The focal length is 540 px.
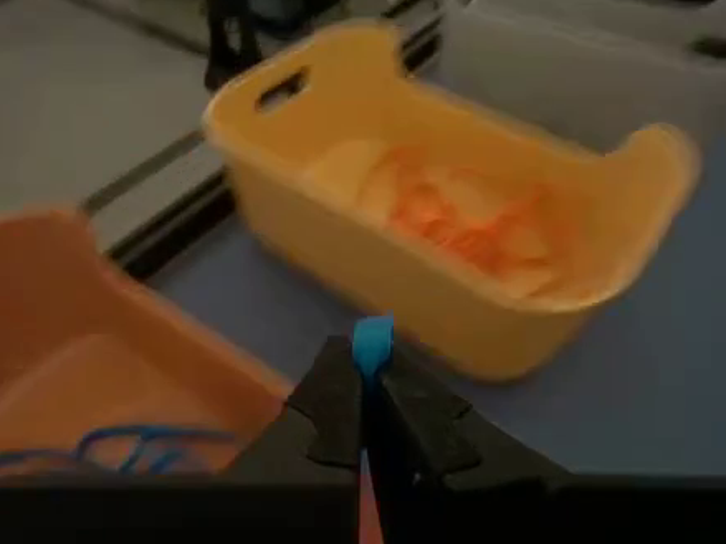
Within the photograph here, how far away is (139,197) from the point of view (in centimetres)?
156.3

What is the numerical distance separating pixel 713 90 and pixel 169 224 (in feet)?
1.020

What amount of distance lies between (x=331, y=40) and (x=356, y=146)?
70mm

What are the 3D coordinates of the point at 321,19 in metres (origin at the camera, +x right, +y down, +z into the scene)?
(-0.185, -1.107, 2.334)

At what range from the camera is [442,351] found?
254 millimetres

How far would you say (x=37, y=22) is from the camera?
2.268m

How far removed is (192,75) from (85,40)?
0.584 meters

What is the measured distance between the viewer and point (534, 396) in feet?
0.842

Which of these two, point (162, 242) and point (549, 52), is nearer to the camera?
point (162, 242)

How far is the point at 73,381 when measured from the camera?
241 millimetres

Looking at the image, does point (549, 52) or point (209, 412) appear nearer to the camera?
point (209, 412)

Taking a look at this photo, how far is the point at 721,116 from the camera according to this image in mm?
323

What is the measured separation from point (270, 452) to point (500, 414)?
20.6 centimetres

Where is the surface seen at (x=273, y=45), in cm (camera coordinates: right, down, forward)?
(-36.7, -92.4, 216.1)

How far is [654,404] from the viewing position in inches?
10.14

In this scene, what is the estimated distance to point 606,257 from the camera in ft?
0.904

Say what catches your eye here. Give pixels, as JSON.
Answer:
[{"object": "blue band", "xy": [374, 344]}]

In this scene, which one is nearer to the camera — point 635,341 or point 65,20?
point 635,341
